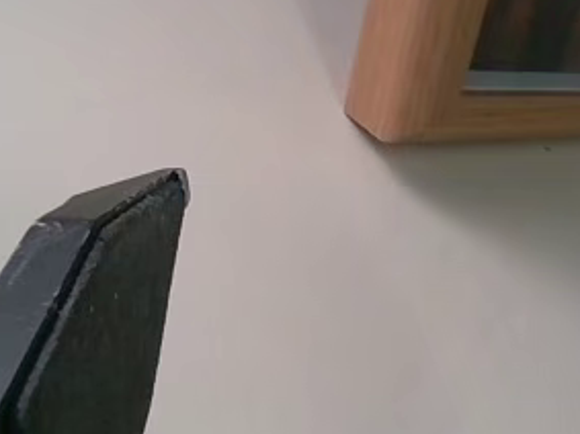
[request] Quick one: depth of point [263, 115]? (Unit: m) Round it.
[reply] 0.24 m
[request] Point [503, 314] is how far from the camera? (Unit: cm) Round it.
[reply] 21 cm
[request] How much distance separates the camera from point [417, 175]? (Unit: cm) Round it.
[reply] 24 cm
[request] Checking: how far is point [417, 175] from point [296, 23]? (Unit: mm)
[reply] 68 mm
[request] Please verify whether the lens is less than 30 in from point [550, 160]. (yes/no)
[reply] Yes
